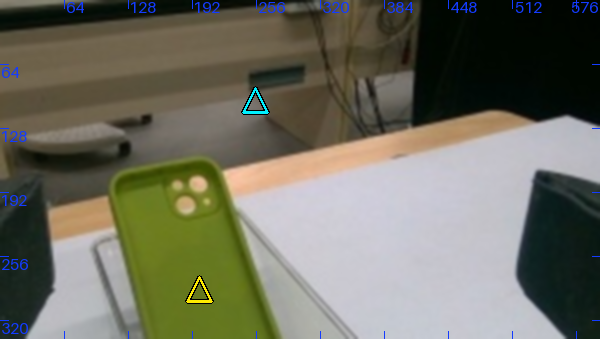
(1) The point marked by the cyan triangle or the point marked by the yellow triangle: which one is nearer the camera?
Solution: The point marked by the yellow triangle.
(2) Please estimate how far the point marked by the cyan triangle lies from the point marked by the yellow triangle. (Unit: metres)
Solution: 2.25 metres.
